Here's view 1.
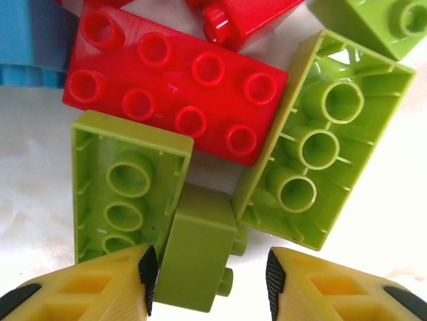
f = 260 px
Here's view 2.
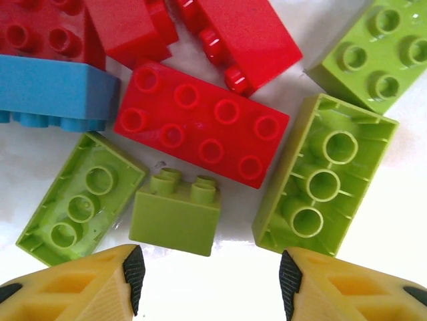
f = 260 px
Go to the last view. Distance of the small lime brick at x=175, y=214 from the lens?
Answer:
0.099 meters
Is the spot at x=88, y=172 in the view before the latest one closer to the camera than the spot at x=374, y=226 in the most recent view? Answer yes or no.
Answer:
yes
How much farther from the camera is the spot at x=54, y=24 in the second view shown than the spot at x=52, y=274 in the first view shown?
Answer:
0.032 meters
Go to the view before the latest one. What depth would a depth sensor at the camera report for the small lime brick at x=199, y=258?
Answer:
0.080 meters
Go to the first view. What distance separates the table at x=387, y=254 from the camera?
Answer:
0.116 meters
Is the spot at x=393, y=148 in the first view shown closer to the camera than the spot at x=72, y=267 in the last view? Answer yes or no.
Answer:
no
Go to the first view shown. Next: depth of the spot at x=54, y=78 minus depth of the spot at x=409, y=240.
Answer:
-0.032 meters
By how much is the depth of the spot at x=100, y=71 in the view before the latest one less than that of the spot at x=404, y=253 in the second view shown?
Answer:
0.049 meters
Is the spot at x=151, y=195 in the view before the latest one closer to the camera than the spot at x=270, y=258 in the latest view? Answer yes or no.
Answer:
yes
